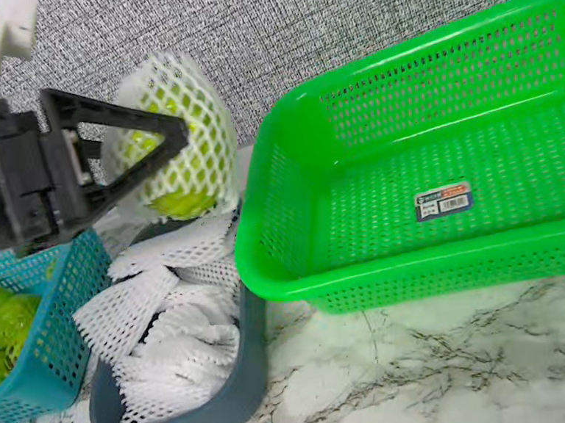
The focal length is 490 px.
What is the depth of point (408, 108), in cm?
52.7
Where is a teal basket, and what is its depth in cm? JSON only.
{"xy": [65, 272], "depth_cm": 56.7}
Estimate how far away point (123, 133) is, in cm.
27.1
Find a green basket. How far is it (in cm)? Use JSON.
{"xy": [530, 144], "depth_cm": 48.5}
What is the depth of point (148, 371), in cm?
45.2
